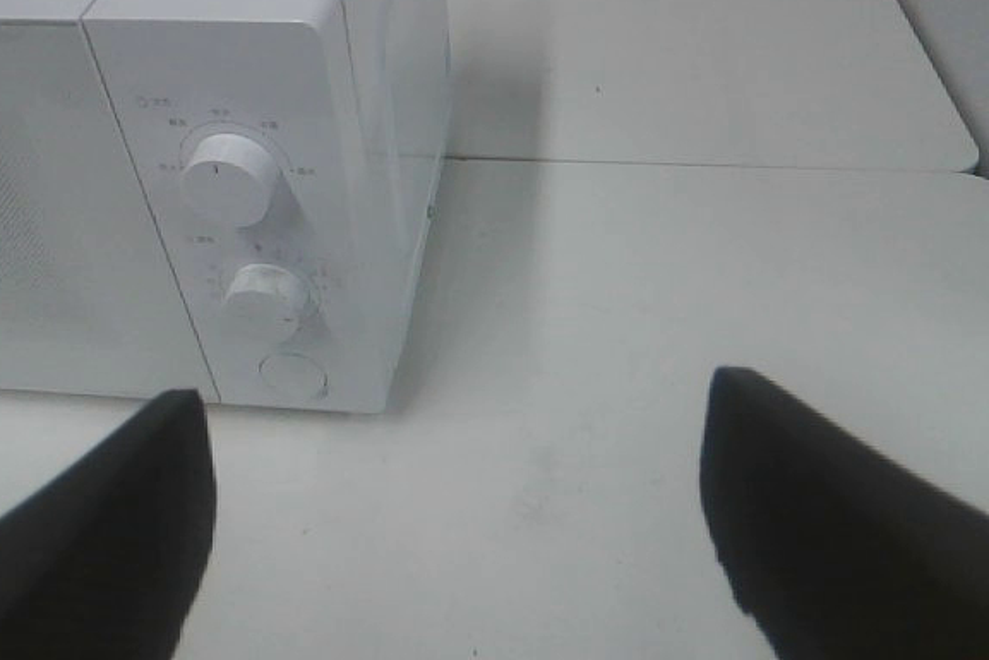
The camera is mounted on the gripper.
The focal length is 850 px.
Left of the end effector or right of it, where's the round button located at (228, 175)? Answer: left
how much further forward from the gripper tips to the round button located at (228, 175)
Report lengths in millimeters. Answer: about 177 mm
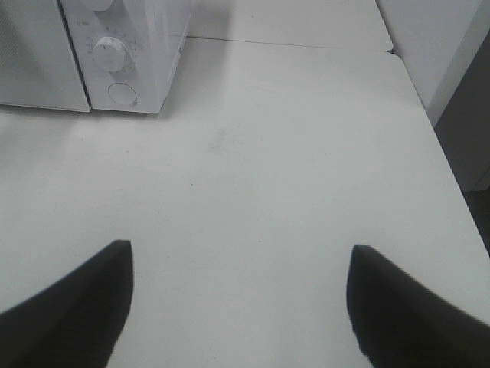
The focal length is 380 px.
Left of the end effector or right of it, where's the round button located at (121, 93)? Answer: left
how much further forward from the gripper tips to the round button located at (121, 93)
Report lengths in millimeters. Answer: about 404 mm
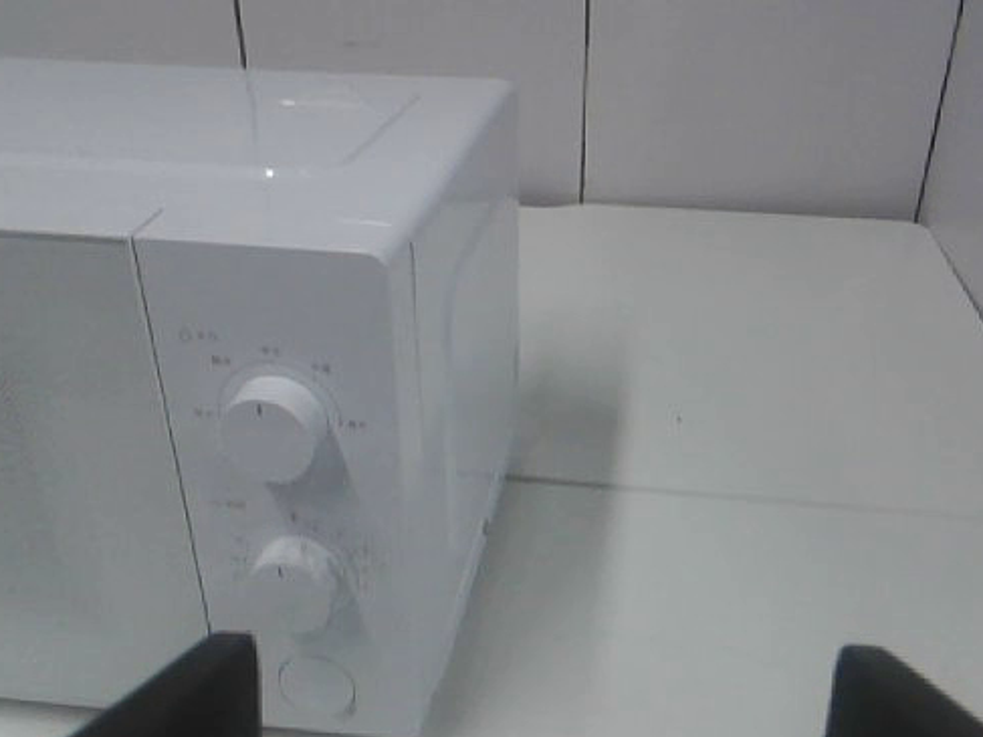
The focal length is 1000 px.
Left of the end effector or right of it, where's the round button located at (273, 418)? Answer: left
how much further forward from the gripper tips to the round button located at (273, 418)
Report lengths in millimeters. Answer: about 248 mm
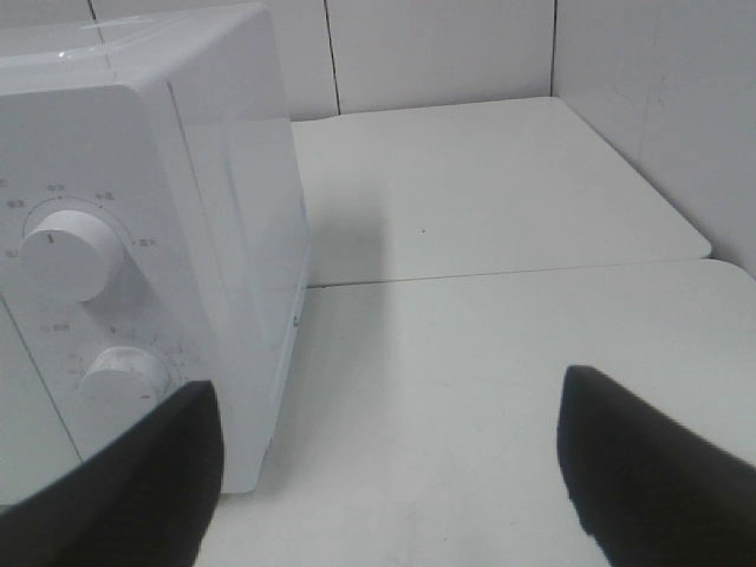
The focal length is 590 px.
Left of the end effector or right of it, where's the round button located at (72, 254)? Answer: left
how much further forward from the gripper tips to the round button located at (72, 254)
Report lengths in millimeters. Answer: about 134 mm
